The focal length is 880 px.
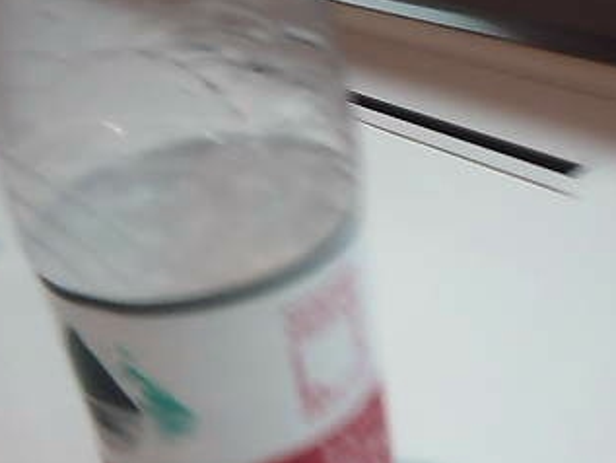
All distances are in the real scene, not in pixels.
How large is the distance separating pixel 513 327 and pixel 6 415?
0.19 metres

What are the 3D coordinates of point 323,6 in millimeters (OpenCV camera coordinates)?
(13, -178, 710)

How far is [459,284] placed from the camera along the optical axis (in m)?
0.37

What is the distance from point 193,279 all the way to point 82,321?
22 millimetres

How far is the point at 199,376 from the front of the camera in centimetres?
15.2

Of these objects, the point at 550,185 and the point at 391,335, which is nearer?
the point at 391,335

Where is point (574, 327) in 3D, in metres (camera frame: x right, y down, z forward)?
(0.101, 0.037, 0.331)

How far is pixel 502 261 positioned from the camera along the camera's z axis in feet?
1.23

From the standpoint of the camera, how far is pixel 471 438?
288 millimetres

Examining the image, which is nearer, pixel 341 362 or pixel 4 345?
pixel 341 362

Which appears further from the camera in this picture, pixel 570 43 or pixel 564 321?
pixel 570 43

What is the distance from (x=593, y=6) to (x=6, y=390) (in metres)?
0.40

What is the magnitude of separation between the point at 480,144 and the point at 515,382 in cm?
19.6

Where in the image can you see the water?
[181, 220]

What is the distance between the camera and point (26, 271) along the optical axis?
0.42 meters

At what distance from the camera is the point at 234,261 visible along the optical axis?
146mm

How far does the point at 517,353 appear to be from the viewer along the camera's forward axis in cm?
32.3

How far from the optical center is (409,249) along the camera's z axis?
1.291 feet

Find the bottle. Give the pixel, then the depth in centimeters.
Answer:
(210, 329), 14.8 centimeters
